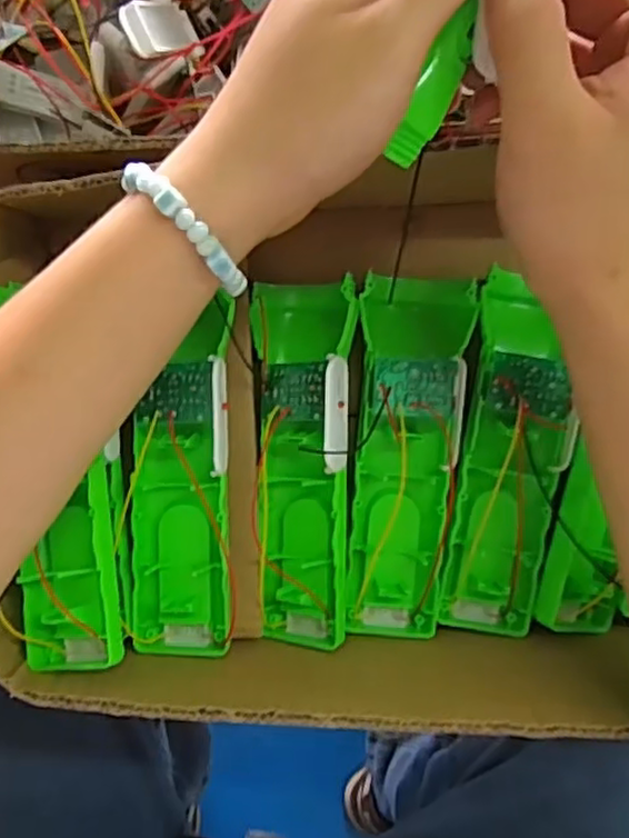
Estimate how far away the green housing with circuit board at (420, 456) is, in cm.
33.1
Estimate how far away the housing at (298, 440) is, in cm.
32.6
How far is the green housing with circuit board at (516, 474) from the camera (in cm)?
32.1
